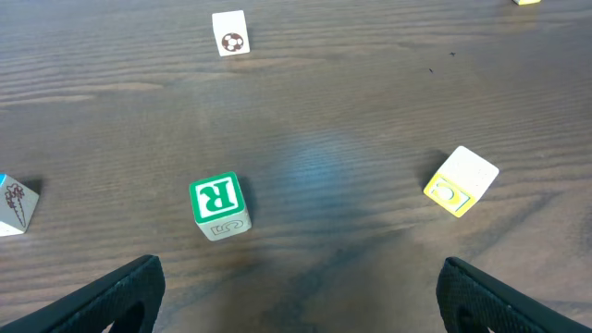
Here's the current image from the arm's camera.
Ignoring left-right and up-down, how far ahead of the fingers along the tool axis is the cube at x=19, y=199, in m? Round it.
Approx. 0.10 m

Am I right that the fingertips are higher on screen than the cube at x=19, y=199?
No

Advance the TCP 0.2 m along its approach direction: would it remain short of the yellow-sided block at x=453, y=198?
No

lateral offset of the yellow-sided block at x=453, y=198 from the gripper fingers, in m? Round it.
Right: 0.10 m

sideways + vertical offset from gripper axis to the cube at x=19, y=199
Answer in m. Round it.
Left: 0.19 m, down: 0.04 m

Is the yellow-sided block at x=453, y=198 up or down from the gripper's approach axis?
Down

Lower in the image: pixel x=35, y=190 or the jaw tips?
The jaw tips

